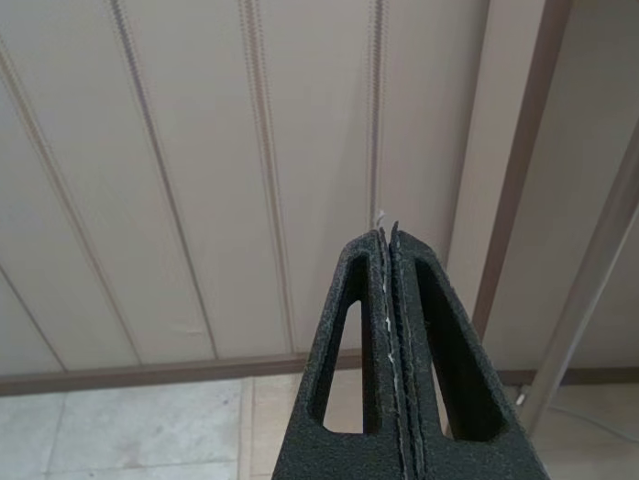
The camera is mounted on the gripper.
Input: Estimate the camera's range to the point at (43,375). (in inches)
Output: ~42.2 in
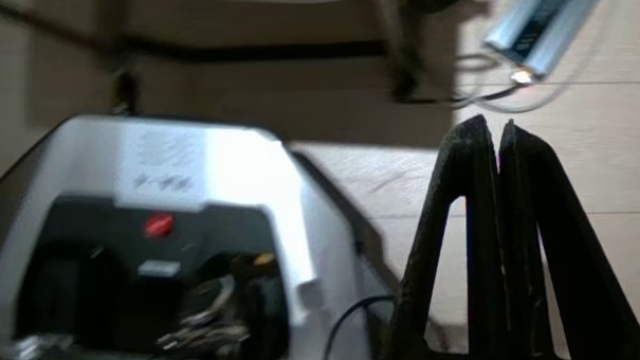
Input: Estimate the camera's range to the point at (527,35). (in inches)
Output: ~40.6 in
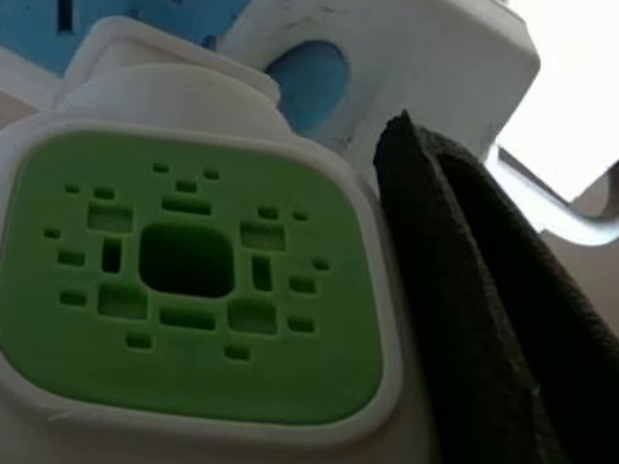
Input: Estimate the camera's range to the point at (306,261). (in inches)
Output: ~3.6 in
